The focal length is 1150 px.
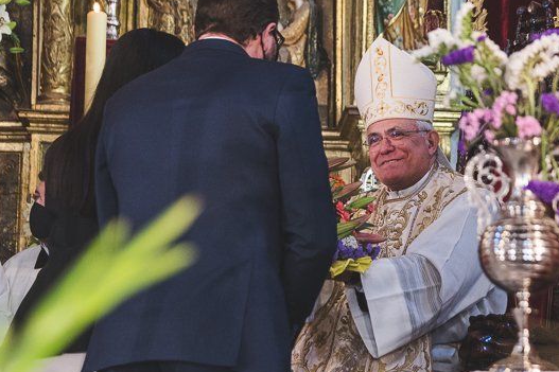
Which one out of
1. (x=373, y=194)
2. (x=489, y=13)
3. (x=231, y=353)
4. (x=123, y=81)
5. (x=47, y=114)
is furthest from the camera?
(x=47, y=114)

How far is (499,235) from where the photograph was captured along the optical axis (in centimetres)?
278

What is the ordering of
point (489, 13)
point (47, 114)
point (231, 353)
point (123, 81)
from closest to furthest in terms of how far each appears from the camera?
point (231, 353), point (123, 81), point (489, 13), point (47, 114)

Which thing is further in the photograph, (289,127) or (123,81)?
(123,81)

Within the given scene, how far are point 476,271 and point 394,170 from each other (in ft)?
1.88

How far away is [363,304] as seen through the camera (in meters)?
3.68

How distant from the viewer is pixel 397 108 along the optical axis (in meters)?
4.25

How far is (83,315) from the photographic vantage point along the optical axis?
1.21 ft

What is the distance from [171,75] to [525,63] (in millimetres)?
914

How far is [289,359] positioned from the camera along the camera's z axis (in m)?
2.58

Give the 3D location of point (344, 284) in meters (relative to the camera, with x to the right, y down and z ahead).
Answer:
(0.23, 0.34, 4.00)

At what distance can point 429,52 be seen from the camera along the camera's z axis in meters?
3.03

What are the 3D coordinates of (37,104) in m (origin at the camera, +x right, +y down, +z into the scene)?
(-1.51, -0.51, 7.23)

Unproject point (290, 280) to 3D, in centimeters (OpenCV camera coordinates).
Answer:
(2, 22, 263)

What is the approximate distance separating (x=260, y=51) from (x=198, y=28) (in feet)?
0.53

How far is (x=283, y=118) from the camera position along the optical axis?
261 cm

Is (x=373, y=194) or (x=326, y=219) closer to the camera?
(x=326, y=219)

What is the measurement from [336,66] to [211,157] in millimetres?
4847

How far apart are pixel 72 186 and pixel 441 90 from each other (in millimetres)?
3889

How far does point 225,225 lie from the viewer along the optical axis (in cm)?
253

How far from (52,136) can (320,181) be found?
192 inches

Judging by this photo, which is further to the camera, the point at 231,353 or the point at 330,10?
the point at 330,10

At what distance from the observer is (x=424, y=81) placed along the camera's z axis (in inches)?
171
